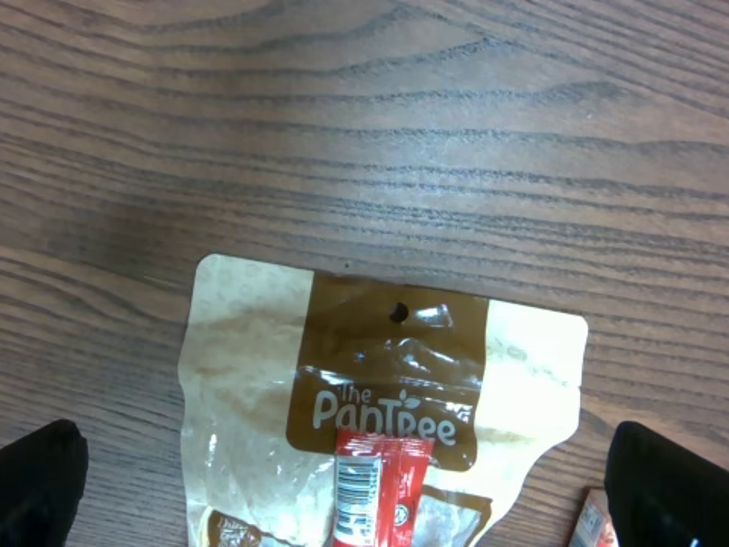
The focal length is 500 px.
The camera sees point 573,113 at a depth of 188 mm.
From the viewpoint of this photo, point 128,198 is 177 mm away.
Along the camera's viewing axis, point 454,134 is 185 mm out.
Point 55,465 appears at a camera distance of 77 mm.
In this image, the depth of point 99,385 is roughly 189 mm.
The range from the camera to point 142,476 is 199 mm.
